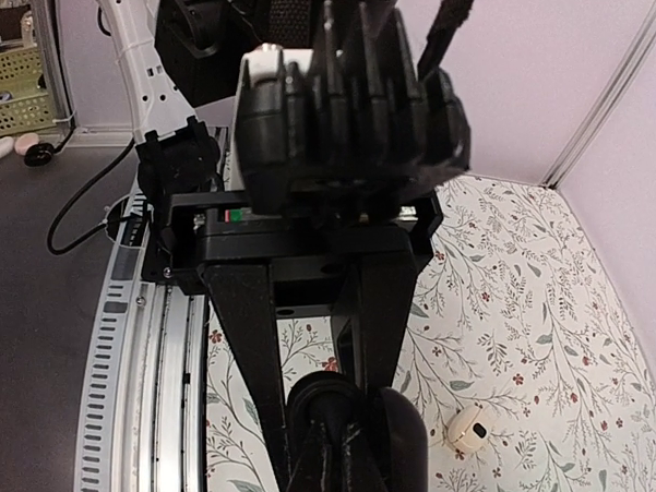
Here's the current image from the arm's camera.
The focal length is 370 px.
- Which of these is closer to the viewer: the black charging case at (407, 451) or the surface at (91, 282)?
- The black charging case at (407, 451).
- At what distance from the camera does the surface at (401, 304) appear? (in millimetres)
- ~116 millimetres.
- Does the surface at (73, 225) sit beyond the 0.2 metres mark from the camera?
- Yes.
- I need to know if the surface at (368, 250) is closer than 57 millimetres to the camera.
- No.
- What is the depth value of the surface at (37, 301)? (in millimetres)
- ~348 millimetres.
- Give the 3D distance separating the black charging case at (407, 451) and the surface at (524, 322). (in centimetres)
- ~47.5 centimetres.
